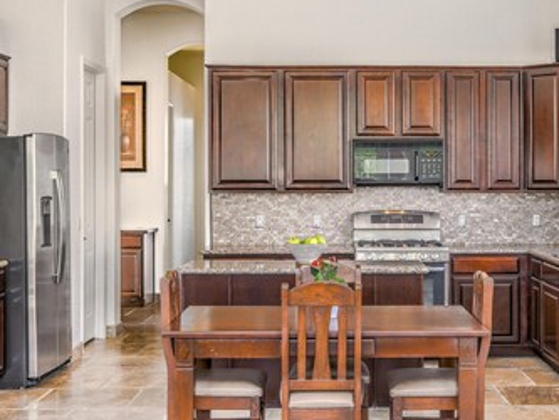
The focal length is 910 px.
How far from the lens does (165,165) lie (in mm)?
10510

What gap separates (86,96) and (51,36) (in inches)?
38.0

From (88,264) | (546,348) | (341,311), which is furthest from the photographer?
(88,264)

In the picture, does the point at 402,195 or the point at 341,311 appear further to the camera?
the point at 402,195

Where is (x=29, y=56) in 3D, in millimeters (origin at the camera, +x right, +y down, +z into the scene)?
(-1903, -1179, 7198)

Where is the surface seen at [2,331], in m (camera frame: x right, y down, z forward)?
(-1.83, 0.81, 6.30)

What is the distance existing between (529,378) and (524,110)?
7.37 feet

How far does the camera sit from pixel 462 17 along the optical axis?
25.0 ft

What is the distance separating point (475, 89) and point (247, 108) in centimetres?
185

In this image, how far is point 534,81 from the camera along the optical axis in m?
7.20

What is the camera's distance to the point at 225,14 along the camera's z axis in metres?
7.69

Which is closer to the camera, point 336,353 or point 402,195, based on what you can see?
point 336,353

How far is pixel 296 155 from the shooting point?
7.35 metres

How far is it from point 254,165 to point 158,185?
3389mm

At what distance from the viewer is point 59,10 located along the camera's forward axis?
7166 millimetres

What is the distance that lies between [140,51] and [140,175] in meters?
1.40

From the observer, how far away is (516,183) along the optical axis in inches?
287

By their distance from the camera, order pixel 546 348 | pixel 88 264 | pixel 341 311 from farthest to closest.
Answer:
pixel 88 264, pixel 546 348, pixel 341 311

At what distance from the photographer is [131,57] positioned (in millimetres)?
10197

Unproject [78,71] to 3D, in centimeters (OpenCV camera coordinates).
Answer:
(-160, -111, 749)

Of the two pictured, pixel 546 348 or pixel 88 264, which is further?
pixel 88 264

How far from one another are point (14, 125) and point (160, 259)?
146 inches

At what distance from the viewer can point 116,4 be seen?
833cm
